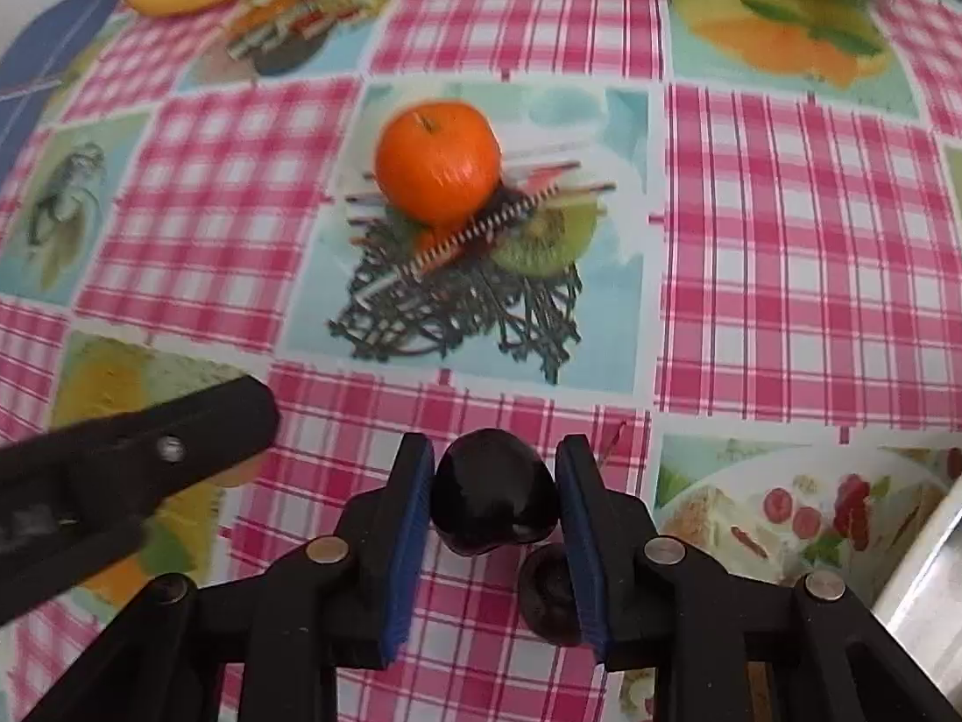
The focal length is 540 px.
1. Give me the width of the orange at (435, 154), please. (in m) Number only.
0.04
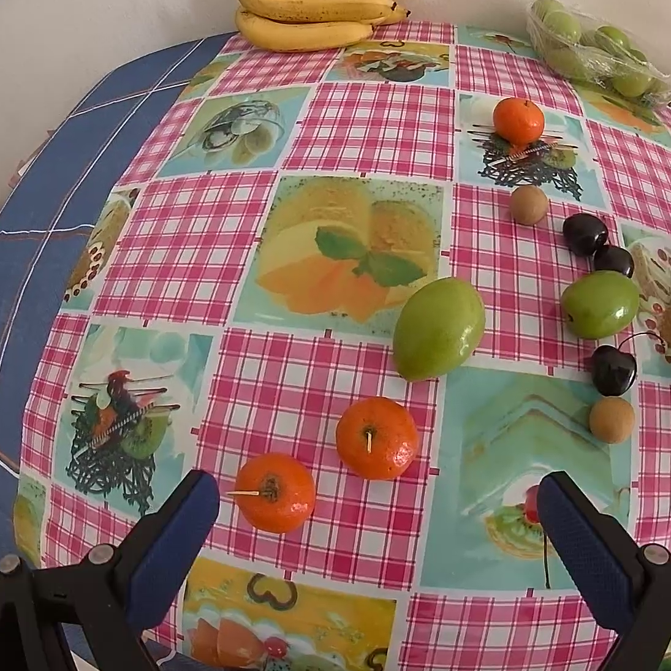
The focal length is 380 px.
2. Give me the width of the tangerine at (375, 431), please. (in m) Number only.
0.04
